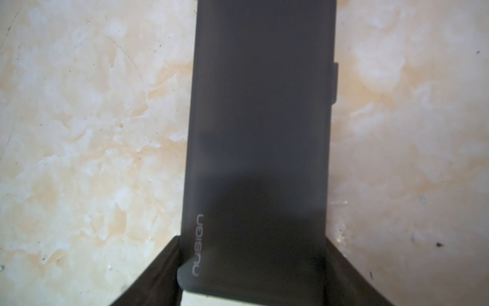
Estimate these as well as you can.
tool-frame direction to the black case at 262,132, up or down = up
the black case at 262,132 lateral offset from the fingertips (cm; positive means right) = +0.7
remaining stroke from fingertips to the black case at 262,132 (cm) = 1.6
